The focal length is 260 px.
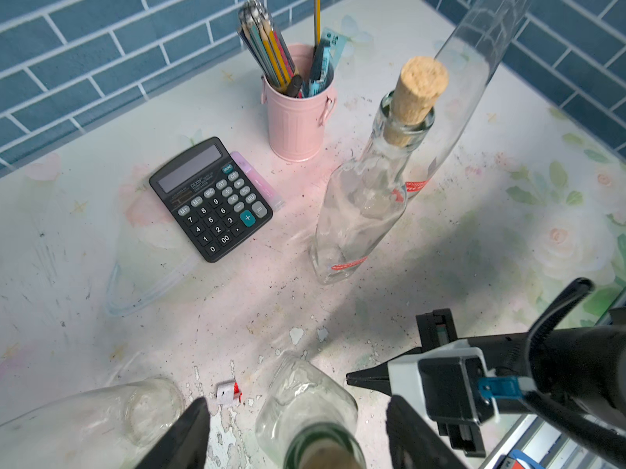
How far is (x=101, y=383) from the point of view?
11.97 inches

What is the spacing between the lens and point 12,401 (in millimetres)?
286

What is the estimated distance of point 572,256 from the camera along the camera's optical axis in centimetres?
42.9

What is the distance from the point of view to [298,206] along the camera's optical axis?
41.2cm

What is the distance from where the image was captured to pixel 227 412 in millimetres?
305

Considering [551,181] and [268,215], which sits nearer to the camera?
[268,215]

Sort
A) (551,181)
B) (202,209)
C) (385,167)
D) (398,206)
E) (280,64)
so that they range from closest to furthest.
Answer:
(385,167), (398,206), (280,64), (202,209), (551,181)

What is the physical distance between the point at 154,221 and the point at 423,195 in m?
0.421

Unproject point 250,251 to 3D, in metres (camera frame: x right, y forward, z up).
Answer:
(-0.092, 0.378, -0.025)

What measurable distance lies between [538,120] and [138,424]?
78.1 centimetres

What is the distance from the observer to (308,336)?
0.345 m

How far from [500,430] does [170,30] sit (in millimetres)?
723

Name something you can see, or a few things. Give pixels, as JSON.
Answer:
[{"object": "upright clear glass bottle", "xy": [307, 389]}]

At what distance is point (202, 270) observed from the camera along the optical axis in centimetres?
36.2

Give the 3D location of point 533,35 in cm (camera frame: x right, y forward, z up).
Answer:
(41.1, 54.5, 34.9)

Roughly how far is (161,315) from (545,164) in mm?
662

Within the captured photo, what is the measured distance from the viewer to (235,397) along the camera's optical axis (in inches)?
12.19

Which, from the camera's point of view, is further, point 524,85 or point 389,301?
point 524,85
